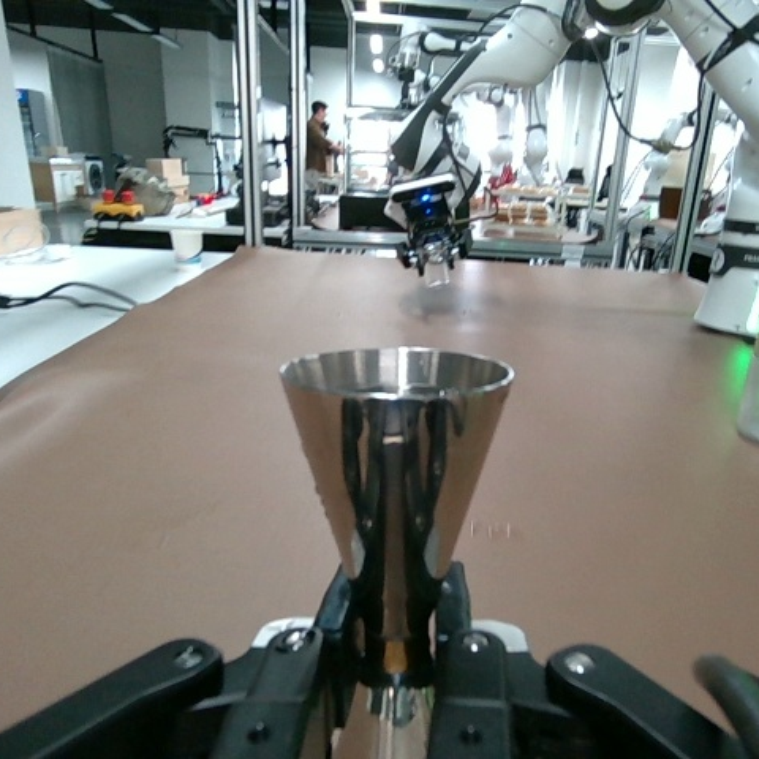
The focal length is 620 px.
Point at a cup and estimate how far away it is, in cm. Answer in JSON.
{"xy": [185, 241], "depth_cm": 134.6}
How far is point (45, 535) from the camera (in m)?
0.398
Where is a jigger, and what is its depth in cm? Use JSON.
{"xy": [396, 422], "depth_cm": 10.0}
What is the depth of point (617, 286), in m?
1.433
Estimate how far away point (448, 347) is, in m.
0.873
